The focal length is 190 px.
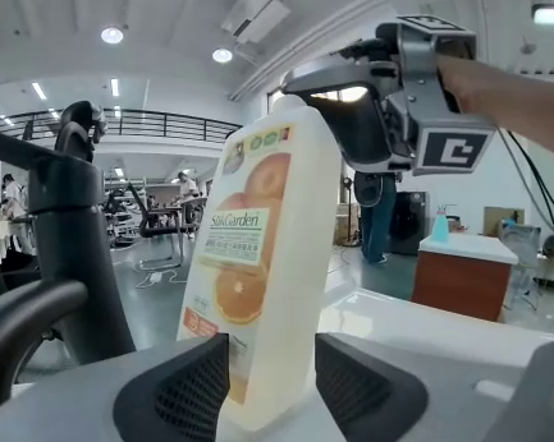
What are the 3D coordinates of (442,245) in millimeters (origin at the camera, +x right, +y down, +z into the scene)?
(720, 94, 689)

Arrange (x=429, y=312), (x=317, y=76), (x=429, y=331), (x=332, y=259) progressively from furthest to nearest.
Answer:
(x=332, y=259) > (x=429, y=312) > (x=429, y=331) > (x=317, y=76)

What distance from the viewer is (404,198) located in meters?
2.411

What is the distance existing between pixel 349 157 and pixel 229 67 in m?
7.928

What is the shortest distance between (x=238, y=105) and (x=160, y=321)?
7.583m

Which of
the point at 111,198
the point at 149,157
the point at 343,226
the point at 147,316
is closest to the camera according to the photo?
the point at 147,316

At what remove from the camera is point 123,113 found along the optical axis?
173.15 inches

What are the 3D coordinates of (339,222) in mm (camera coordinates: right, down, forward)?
(1143, 25, 3435)

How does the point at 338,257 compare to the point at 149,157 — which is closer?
the point at 338,257

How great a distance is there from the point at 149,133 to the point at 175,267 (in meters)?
5.054

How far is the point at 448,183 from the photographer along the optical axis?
2452mm

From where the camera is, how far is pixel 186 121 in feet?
17.783

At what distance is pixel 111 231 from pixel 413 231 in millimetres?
6916

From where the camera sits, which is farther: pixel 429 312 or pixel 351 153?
pixel 429 312

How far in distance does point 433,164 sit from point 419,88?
6.1 cm

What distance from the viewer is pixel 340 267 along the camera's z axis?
2010 mm

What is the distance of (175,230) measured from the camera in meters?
2.064

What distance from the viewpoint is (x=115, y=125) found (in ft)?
14.106

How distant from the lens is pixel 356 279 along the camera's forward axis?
5.406 ft

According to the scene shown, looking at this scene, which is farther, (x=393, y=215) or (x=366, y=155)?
(x=393, y=215)

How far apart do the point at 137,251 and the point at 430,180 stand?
510.0 cm

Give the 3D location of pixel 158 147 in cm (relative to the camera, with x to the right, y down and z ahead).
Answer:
(-342.5, -220.1, 496.8)

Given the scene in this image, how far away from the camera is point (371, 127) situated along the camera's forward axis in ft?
0.534
